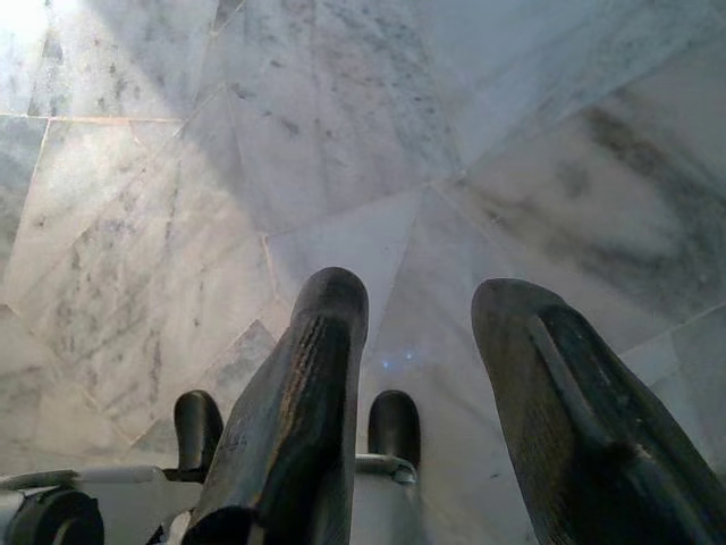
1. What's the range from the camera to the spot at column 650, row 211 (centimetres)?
About 61.2 cm
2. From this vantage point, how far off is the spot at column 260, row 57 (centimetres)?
About 71.2 cm
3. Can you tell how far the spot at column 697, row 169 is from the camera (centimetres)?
About 60.8 cm
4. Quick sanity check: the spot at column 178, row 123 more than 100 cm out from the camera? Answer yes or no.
No
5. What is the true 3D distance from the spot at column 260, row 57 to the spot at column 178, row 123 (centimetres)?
About 16.6 cm
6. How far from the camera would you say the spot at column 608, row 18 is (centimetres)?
About 64.0 cm
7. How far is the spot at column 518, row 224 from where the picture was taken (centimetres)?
About 63.3 cm
